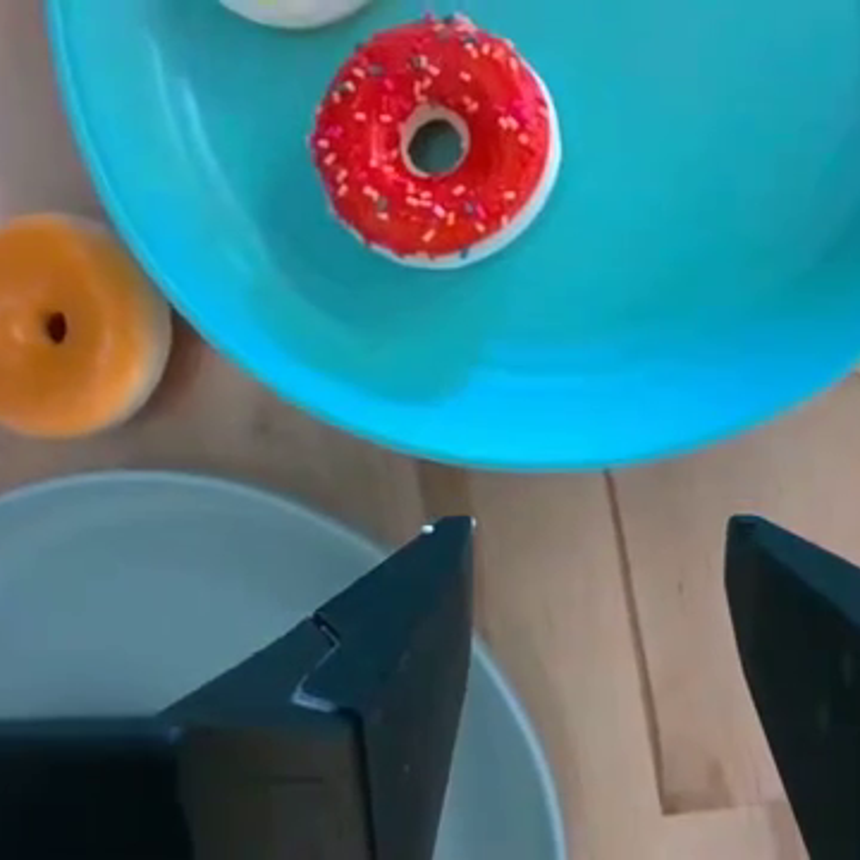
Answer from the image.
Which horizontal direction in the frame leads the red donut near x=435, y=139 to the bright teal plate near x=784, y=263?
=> right
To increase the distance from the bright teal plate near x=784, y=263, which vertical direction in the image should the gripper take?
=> down
